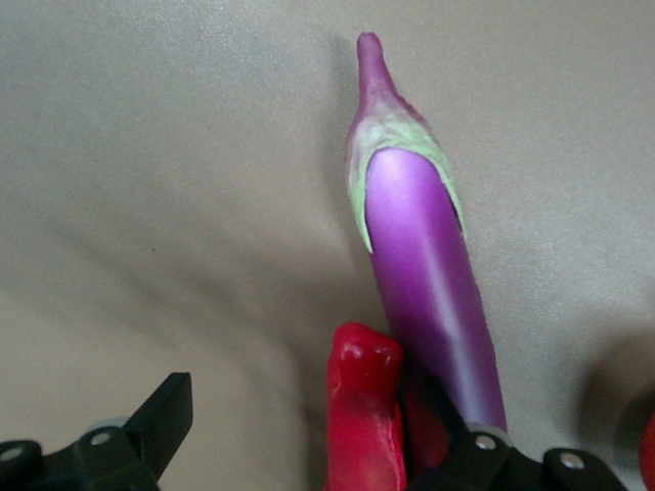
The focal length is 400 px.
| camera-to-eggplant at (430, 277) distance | 12.8 cm |
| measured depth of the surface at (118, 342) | 18.6 cm |
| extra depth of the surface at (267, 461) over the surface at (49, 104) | 3.0 cm |
